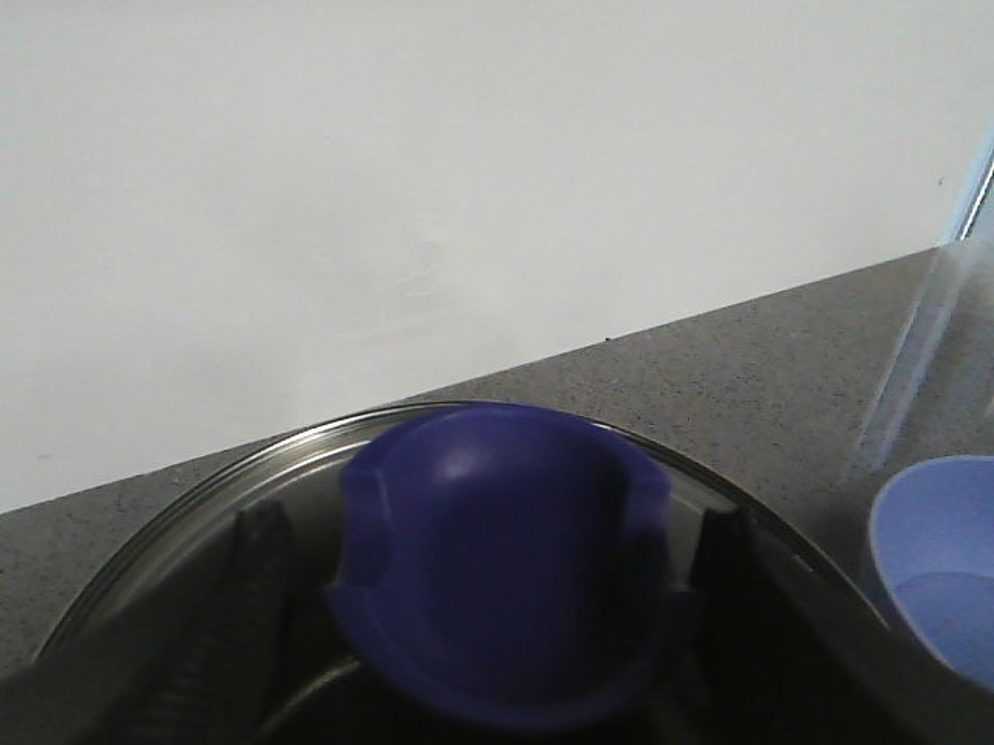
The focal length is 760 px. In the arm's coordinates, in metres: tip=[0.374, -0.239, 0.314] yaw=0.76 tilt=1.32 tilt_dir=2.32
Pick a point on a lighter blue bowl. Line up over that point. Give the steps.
Lighter blue bowl: pixel (926, 578)
Where the gripper would land: (492, 587)
Error right in the picture ≈ 0.201 m
Error up in the picture ≈ 0.142 m
Picture right, in the arm's axes = (cos(yaw), sin(yaw)) = (cos(0.76), sin(0.76)) = (0.725, 0.689)
Picture up, in the arm's axes = (-sin(yaw), cos(yaw)) = (-0.689, 0.725)
Move = error right * picture right + error up * picture up = 0.201 * (0.725, 0.689) + 0.142 * (-0.689, 0.725) = (0.048, 0.241) m
New position = tip + move = (0.374, -0.239) + (0.048, 0.241) = (0.422, 0.002) m
Distance to move = sqrt(0.048^2 + 0.241^2) = 0.246 m
Lined up to begin with (within 0.02 m)? 0.246 >= 0.02, so no
